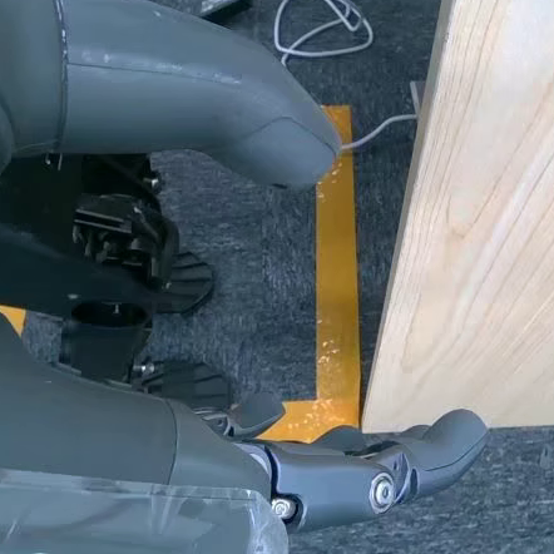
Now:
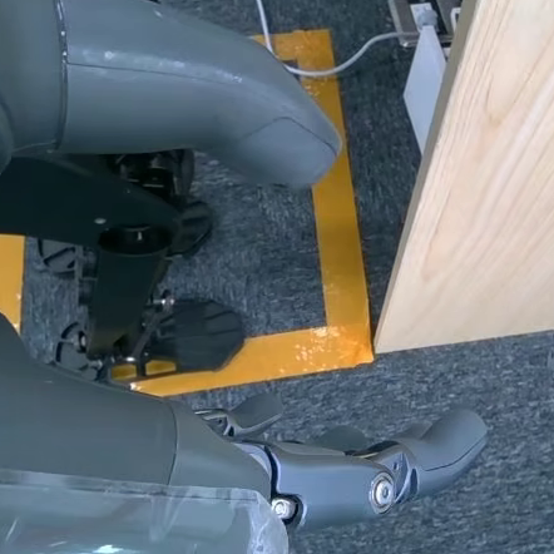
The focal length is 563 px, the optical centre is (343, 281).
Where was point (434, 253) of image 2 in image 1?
[411, 348]
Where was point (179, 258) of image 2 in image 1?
[178, 317]
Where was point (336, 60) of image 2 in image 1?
[354, 136]
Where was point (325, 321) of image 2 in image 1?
[314, 394]
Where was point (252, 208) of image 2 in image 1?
[255, 274]
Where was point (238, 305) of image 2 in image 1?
[230, 370]
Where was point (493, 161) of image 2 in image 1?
[461, 269]
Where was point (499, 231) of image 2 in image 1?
[477, 332]
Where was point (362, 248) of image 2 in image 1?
[360, 324]
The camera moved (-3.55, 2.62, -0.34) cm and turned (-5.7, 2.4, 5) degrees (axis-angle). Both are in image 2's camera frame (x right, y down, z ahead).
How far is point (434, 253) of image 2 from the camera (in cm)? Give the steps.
In image 1: (411, 348)
Lens distortion: small
With the camera's turn undone = (411, 348) rotated by (5.7, -2.4, -5) degrees = (390, 286)
Disparity in x = 390 - 434 = -44 px
Pixels from centre = 390 - 343 = 47 px
Depth = (focal length * move right - pixels from centre * move ahead) / disparity = (563 * (-3.55) - 47 * (-0.34)) / (-44) = (-1998.65 - (-15.98)) / (-44) = -1982.67 / (-44) = 45.1 cm
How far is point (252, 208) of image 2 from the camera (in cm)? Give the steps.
In image 1: (255, 274)
Lens distortion: small
With the camera's turn undone = (255, 274) rotated by (5.7, -2.4, -5) degrees = (227, 226)
Disparity in x = 227 - 252 = -25 px
Pixels from centre = 227 - 343 = -116 px
Depth = (focal length * move right - pixels from centre * move ahead) / disparity = (563 * (-3.55) - (-116) * (-0.34)) / (-25) = (-1998.65 - 39.44) / (-25) = -2038.09 / (-25) = 81.5 cm
